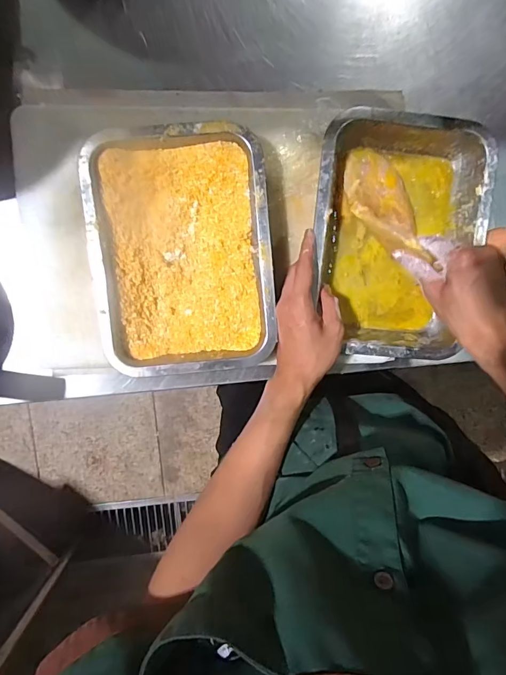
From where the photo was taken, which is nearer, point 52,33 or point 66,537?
point 52,33

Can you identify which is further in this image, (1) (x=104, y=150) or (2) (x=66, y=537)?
(2) (x=66, y=537)

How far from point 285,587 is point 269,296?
0.939 ft

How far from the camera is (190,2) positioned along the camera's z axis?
0.455 metres

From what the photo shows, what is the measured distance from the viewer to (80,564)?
1328 millimetres

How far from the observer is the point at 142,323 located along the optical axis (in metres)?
0.473

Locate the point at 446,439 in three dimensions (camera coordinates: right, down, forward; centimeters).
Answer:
(19.8, 10.4, 41.7)

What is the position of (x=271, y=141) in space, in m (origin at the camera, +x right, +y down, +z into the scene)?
(0.021, -0.227, 0.470)

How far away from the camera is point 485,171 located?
448 mm

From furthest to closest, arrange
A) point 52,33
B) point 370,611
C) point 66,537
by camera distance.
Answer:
point 66,537 → point 52,33 → point 370,611

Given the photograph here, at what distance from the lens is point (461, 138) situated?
1.492ft

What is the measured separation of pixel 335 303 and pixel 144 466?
1168 mm

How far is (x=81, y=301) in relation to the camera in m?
0.487

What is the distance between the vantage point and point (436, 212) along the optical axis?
492mm

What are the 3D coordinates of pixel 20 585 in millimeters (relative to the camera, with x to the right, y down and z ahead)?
(-663, 706, 1159)

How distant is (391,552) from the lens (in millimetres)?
259

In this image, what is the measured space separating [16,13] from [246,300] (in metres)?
0.410

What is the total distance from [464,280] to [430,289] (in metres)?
0.042

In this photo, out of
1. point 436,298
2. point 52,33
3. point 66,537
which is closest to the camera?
point 436,298

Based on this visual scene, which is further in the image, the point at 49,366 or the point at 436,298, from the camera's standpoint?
the point at 49,366

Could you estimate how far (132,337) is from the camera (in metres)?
0.467

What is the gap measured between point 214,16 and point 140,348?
0.386 m

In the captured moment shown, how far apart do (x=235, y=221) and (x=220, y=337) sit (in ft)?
0.436
